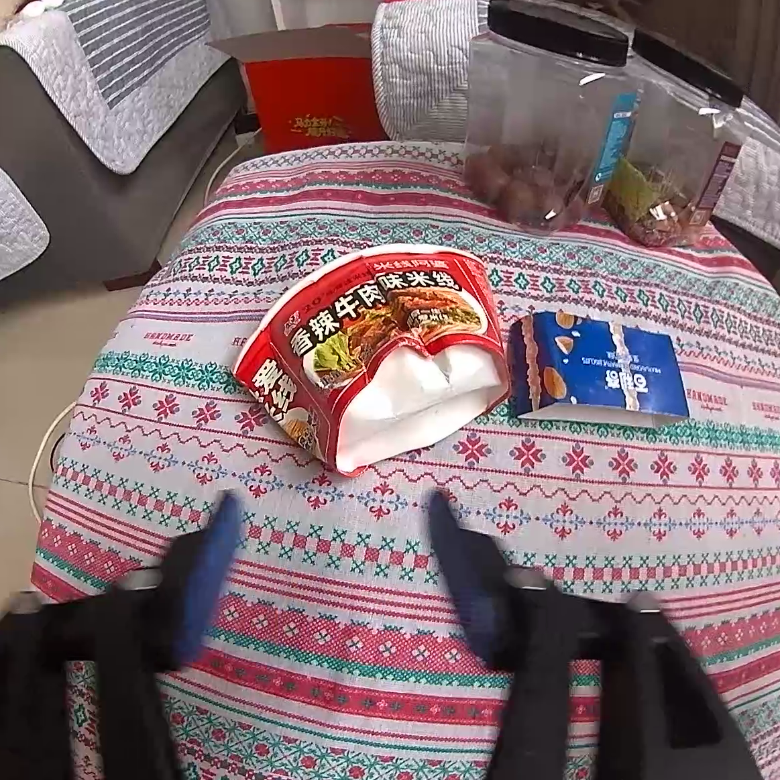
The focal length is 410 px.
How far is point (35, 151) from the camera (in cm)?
38.6
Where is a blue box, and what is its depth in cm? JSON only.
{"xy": [575, 367], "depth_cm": 18.3}
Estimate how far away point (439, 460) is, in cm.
19.2
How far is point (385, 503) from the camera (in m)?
0.186
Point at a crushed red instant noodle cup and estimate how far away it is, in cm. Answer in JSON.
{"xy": [377, 355], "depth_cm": 16.3}
